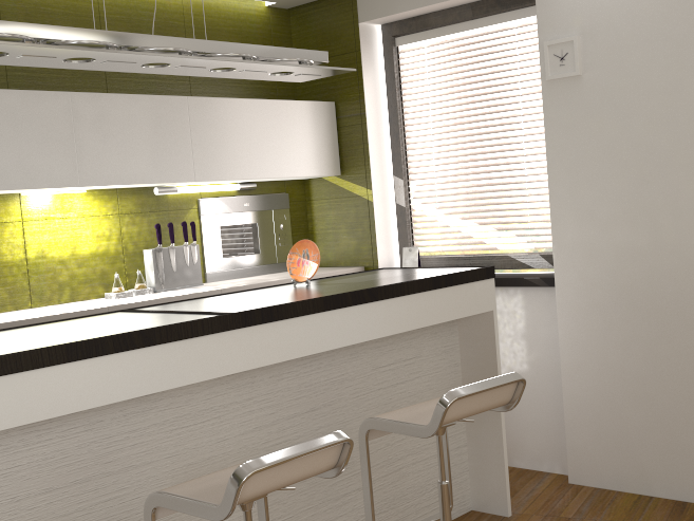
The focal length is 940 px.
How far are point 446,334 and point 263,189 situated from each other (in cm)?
182

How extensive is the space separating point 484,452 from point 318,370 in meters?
1.05

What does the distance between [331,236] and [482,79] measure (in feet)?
4.38

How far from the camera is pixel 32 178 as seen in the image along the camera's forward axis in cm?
418

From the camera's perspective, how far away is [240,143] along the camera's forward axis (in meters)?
5.02

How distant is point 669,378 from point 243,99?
2.60 m

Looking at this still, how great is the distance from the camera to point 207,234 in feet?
17.2

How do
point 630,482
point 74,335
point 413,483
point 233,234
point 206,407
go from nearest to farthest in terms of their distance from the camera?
1. point 74,335
2. point 206,407
3. point 413,483
4. point 630,482
5. point 233,234

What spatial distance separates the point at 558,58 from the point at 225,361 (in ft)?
7.51

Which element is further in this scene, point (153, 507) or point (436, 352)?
point (436, 352)

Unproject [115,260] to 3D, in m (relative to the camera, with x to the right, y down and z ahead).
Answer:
(-1.18, 0.00, 4.85)

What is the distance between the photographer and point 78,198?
185 inches

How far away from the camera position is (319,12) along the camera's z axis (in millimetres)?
5569

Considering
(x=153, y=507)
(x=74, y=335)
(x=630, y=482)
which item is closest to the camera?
(x=153, y=507)

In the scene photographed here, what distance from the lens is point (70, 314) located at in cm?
415

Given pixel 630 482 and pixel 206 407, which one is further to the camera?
pixel 630 482

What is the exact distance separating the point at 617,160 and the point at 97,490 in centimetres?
264

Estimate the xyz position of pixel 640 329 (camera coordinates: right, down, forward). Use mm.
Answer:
(1342, 314, 4210)

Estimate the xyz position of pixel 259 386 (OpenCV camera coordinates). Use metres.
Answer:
(-0.32, 0.45, 3.41)

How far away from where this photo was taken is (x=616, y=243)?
4256 millimetres

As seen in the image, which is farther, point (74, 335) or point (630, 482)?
point (630, 482)

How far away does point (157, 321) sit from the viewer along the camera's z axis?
3047 millimetres

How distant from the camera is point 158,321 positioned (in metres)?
3.04
